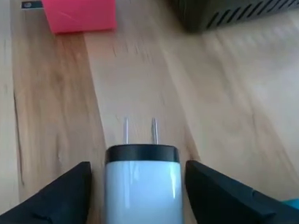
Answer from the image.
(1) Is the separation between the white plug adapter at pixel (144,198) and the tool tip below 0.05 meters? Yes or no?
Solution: yes
